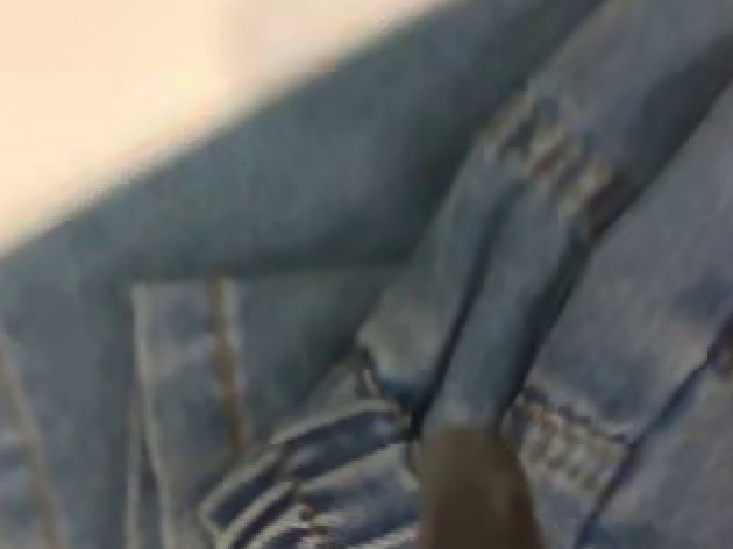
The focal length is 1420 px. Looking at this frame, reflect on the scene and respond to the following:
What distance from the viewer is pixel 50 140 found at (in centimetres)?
29.7

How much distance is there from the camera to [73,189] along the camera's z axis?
295 mm

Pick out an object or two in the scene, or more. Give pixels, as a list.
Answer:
- waistband (299,545)

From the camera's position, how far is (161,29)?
0.295 meters

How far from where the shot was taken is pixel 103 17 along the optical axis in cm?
29.6

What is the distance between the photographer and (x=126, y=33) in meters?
0.296

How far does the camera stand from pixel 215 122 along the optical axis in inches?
11.55
